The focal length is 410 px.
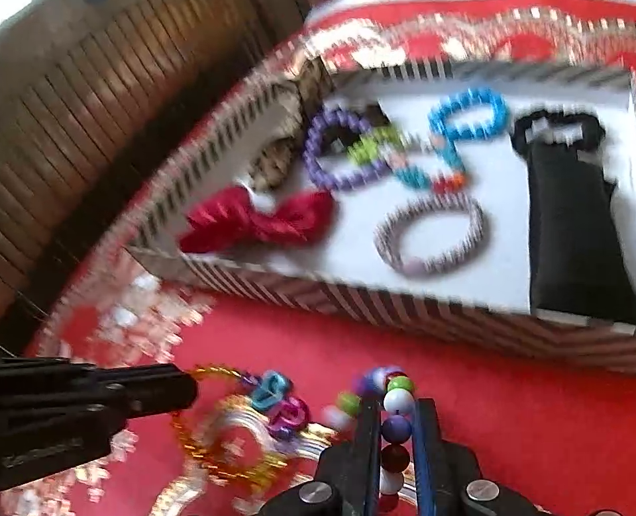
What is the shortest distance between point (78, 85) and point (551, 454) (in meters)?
0.624

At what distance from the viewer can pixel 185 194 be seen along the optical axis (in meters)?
0.324

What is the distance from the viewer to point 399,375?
0.141 m

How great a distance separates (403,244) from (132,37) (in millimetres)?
537

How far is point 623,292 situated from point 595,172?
7.4 centimetres

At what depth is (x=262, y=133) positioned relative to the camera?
376mm

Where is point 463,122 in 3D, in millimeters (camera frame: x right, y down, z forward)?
(104, -104, 280)

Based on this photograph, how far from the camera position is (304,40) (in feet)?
1.631

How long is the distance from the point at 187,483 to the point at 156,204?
0.677 feet

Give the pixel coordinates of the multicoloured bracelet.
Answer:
(394,422)

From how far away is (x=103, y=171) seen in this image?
52.0 cm

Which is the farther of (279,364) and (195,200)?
(195,200)

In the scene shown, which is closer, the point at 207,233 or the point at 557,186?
the point at 557,186

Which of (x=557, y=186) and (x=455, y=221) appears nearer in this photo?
(x=557, y=186)

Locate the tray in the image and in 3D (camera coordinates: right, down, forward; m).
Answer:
(404,306), at (0.035, 0.020, 0.164)

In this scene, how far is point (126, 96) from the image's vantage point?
20.50 inches

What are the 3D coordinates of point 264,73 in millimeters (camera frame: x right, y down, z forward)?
(-79, -248, 510)

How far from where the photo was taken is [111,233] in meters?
0.409

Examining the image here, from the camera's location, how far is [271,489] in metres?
0.164
